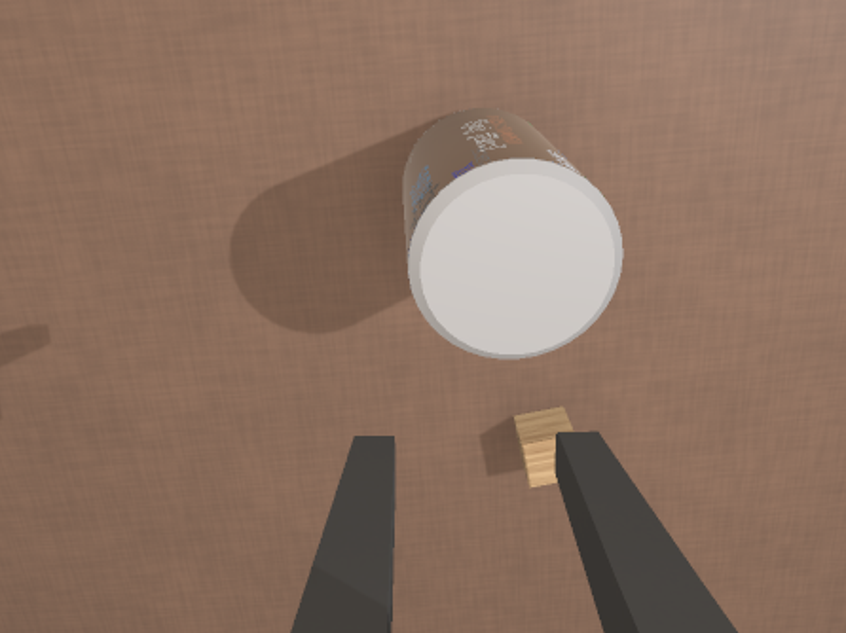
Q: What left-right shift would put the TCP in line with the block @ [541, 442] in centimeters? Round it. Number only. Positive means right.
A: 6
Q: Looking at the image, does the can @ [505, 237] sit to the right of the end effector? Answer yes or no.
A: Yes.
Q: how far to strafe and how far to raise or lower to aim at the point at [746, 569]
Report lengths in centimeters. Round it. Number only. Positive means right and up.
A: [20, -25]
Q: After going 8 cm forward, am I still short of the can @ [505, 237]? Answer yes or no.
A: Yes.
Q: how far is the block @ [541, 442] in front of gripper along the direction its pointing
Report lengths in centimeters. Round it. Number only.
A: 21
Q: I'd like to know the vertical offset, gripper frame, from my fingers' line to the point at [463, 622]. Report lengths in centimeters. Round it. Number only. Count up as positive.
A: -29
